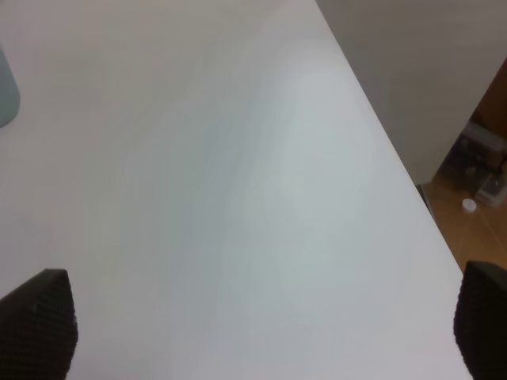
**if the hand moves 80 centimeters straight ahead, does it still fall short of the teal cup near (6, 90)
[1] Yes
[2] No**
2

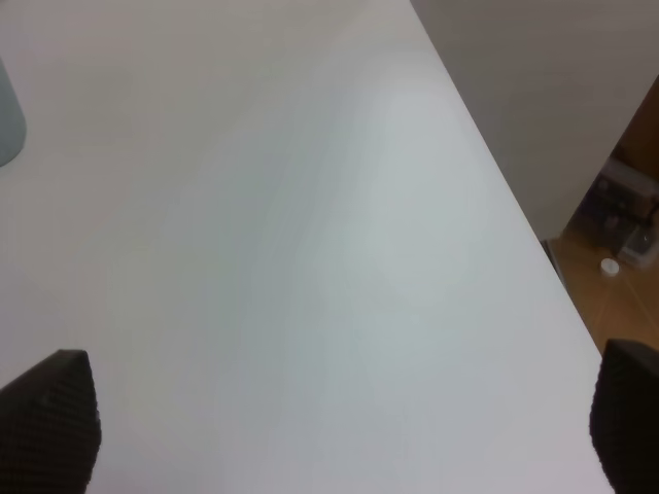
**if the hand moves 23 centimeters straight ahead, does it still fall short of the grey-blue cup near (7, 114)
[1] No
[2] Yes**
2

